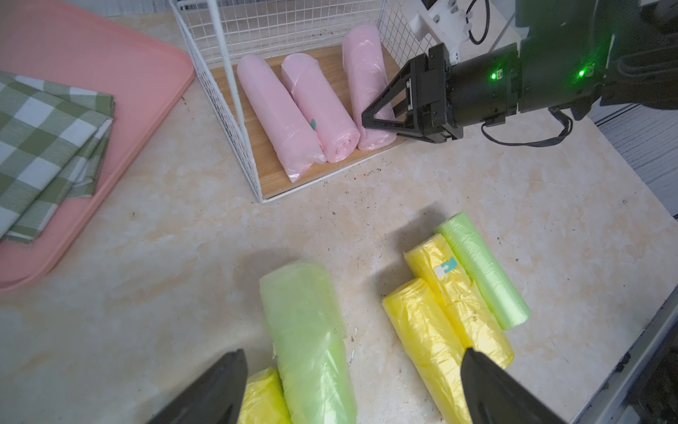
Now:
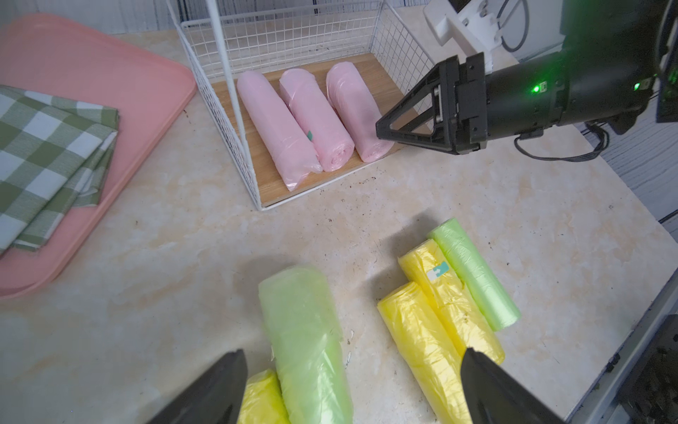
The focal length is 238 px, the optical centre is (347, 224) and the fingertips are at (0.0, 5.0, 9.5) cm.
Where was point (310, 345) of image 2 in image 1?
[313, 344]
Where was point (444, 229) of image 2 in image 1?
[453, 224]
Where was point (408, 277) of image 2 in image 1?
[414, 273]
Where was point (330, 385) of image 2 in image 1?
[333, 384]
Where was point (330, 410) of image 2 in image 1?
[334, 410]
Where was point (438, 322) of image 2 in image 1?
[445, 320]
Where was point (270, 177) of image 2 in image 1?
[271, 168]
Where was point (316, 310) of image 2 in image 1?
[319, 307]
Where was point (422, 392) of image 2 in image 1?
[427, 391]
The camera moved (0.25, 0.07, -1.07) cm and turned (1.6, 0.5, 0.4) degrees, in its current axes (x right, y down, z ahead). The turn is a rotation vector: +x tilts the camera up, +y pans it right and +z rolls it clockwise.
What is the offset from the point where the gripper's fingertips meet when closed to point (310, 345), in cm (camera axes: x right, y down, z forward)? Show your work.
In image 1: (313, 344)
Lens distortion: small
With the camera's turn undone = (313, 344) rotated by (-1.6, -0.5, -0.4) degrees = (311, 353)
Shift in y = 353 - 345 = 8 px, too small to triangulate
Estimated depth ≈ 20.5 cm
Right of the camera ≈ -3.2 cm
Down from the camera ≈ 9.8 cm
From the fingertips = (right, down, depth) - fingertips = (-3.2, 9.8, 20.5) - (0.0, 5.0, 9.5) = (-3.2, 4.8, 11.0) cm
If I closed now, would that point be between the fingertips? no
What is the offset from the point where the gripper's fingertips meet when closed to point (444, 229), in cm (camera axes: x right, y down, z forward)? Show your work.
In image 1: (453, 224)
Lens distortion: small
With the camera's turn undone = (453, 224) rotated by (-1.6, -0.5, -0.4) degrees = (451, 230)
Shift in x = 451 - 444 = 7 px, too small to triangulate
Estimated depth ≈ 28.1 cm
Right of the camera = (x - centre x) · depth / focal length = (444 - 347) · 28.1 / 238 = 11.5 cm
Down from the camera = (y - centre y) · depth / focal length = (229 - 224) · 28.1 / 238 = 0.6 cm
From the fingertips = (right, down, depth) - fingertips = (11.5, 0.6, 28.1) - (0.0, 5.0, 9.5) = (11.5, -4.4, 18.6) cm
If I closed now, would that point be between the fingertips? no
